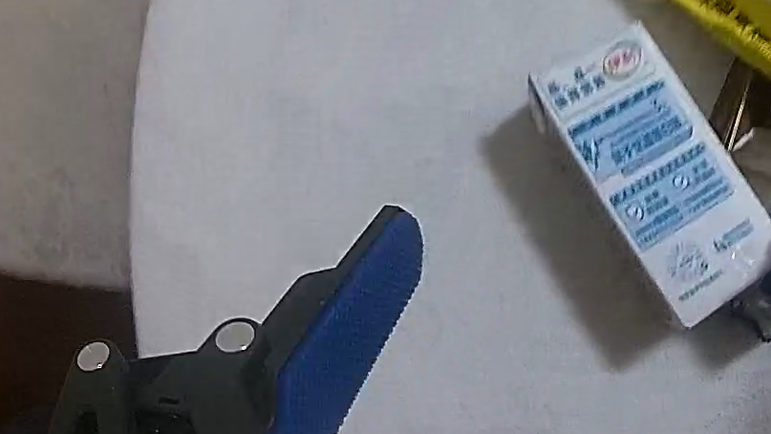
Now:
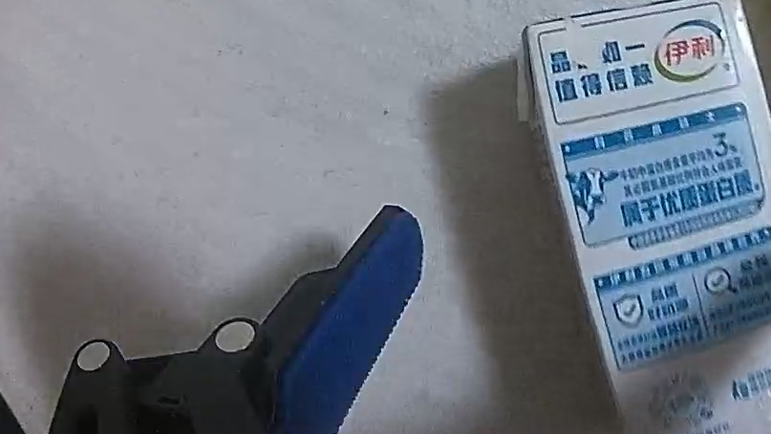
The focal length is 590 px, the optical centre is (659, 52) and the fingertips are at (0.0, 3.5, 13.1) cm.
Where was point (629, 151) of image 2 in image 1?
[605, 124]
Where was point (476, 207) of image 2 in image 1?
[532, 200]
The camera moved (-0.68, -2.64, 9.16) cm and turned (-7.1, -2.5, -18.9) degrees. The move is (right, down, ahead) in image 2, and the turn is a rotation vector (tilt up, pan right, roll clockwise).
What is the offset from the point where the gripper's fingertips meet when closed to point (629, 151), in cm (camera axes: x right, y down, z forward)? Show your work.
Match in image 1: (605, 124)
Lens distortion: small
Corrected for the turn = (605, 124) rotated by (7.1, 2.5, 18.9) degrees = (622, 35)
Parallax in y = 35 − 151 = -116 px
Pixels from centre = 35 − 52 = -17 px
Depth = (focal length × move down − pixels from centre × move ahead) / parallax = (590 × (-2.64) − (-17) × 9.16) / (-116) = (-1557.6 − (-155.72)) / (-116) = -1401.88 / (-116) = 12.1 cm
Right of the camera = (x − centre x) × depth / focal length = (629 − 659) × 12.1 / 590 = -0.6 cm
Down from the camera = (y − centre y) × depth / focal length = (151 − 52) × 12.1 / 590 = 2.0 cm
From the fingertips = (right, down, depth) − fingertips = (-0.6, 2.0, 12.1) − (0.0, 3.5, 13.1) = (-0.6, -1.5, -1.0) cm
Between the fingers? maybe
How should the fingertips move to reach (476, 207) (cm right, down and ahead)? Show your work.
Match in image 1: (532, 200)
Lens distortion: small
Corrected for the turn = (532, 200) rotated by (7.1, 2.5, 18.9) degrees = (532, 81)
Parallax in y = 81 − 207 = -126 px
Pixels from centre = 81 − 52 = 29 px
Depth = (focal length × move down − pixels from centre × move ahead) / parallax = (590 × (-2.64) − 29 × 9.16) / (-126) = (-1557.6 − 265.64) / (-126) = -1823.24 / (-126) = 14.5 cm
Right of the camera ≈ -4.8 cm
Down from the camera ≈ 4.0 cm
From the fingertips = (right, down, depth) − fingertips = (-4.8, 4.0, 14.5) − (0.0, 3.5, 13.1) = (-4.8, 0.5, 1.4) cm
Between the fingers? maybe
